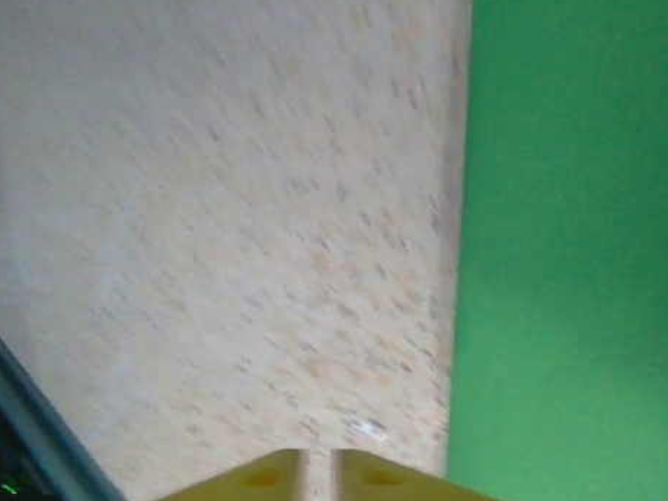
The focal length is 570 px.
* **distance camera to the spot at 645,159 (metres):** 0.123
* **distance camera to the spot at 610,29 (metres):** 0.127
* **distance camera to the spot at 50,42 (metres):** 0.334
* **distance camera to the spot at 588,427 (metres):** 0.131
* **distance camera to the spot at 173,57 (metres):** 0.244
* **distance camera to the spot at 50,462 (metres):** 0.352
